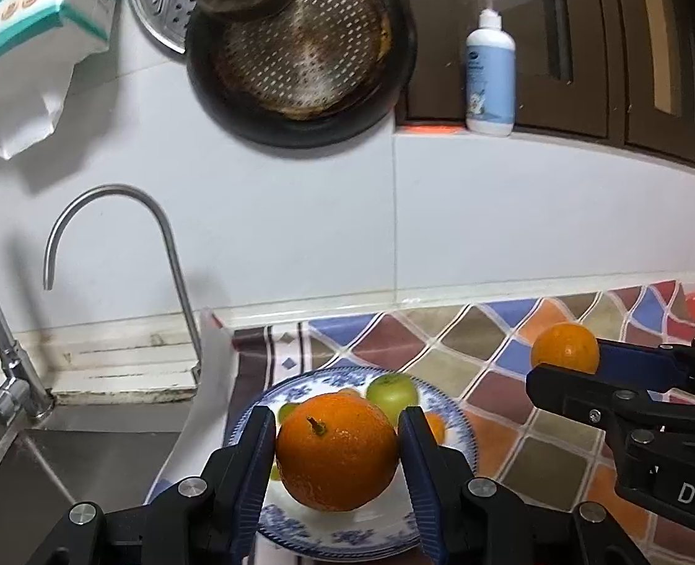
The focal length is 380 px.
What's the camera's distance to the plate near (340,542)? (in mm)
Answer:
220
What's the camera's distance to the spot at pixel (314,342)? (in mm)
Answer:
441
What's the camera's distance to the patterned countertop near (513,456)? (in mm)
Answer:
289
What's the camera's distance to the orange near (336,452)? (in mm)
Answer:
100
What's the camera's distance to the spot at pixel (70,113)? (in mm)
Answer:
323
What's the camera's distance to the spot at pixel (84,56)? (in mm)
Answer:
262
